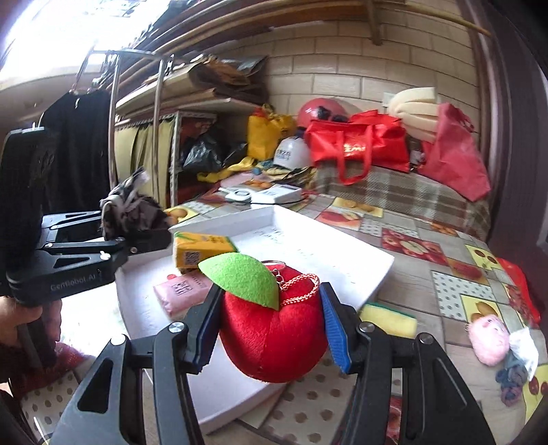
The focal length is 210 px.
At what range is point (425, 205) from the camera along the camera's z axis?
0.593 m

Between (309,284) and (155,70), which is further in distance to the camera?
(155,70)

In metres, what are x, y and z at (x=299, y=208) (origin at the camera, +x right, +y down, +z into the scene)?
(0.072, -0.062, 0.544)

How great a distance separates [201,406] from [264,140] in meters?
1.000

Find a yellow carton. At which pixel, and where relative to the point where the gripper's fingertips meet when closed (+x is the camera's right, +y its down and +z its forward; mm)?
[202,248], offset (-74, -20, 87)

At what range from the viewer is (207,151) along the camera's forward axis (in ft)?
3.293

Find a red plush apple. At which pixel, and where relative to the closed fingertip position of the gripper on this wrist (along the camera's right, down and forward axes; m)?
[274,342], offset (0.000, 0.013, -0.044)

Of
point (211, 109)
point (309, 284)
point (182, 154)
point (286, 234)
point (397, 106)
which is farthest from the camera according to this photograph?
point (182, 154)

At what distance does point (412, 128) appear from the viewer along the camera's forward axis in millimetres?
626

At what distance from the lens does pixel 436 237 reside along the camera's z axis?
42.8 cm

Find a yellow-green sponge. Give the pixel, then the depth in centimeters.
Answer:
[388,318], 15.8 centimeters

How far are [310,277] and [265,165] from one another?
3.124 ft

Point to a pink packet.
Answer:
[181,291]

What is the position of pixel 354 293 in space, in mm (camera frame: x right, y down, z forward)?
(105, 78, 246)

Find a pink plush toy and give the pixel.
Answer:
(488, 337)

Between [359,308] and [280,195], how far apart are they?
14.58 inches

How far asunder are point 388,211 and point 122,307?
0.664m

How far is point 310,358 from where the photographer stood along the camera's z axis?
89 millimetres

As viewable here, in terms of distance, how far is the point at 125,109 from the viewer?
0.989m

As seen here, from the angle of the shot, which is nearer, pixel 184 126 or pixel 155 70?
pixel 184 126

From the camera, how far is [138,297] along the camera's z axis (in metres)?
0.202

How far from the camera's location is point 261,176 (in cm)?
92.1
